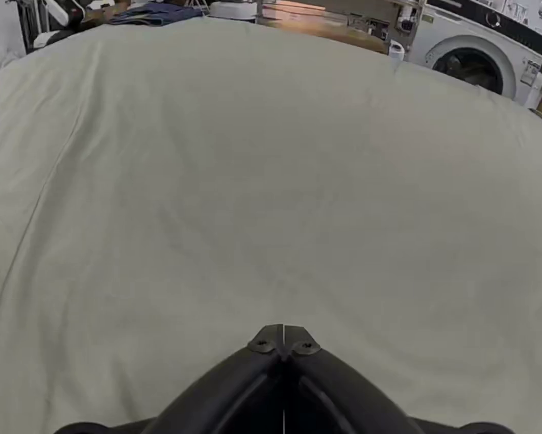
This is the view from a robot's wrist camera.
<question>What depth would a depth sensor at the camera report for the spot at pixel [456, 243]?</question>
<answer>232 mm</answer>
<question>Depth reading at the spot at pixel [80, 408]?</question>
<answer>122 mm</answer>
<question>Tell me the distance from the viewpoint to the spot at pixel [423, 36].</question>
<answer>941 mm</answer>
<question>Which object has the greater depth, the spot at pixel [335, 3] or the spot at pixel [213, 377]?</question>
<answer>the spot at pixel [335, 3]</answer>
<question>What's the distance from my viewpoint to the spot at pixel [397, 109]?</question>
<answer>423 mm</answer>
